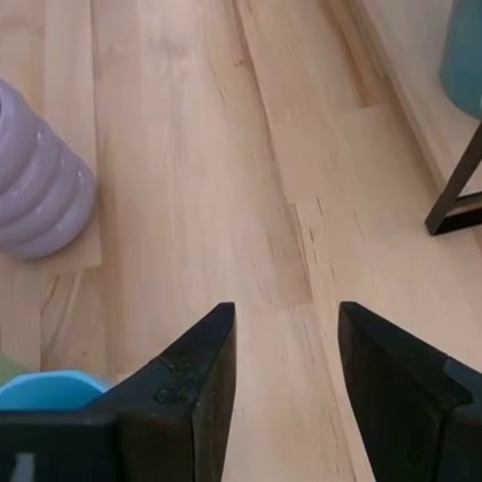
Relative to the point where the closed fingertips meet, find the position of the blue mug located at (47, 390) along the camera axes x right, y down, z forward. Give the answer in metres. (-0.100, 0.045, 0.080)
